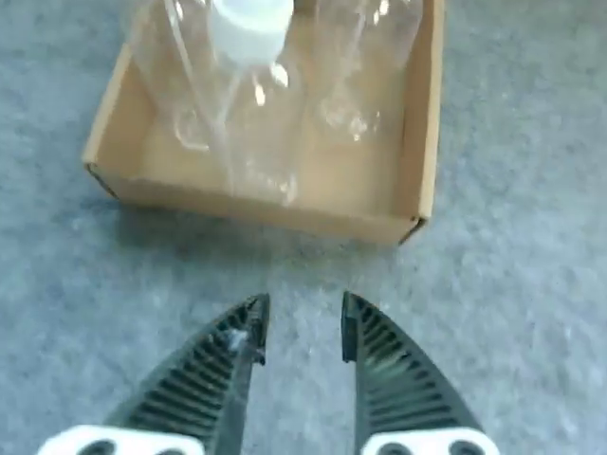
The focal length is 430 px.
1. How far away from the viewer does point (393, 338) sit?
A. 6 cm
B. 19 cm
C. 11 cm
C.
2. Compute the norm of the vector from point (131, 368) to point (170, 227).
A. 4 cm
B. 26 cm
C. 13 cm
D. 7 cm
D.
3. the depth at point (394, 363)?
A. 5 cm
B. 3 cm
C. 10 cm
C.
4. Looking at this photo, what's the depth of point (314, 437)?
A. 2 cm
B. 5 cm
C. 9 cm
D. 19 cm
D.
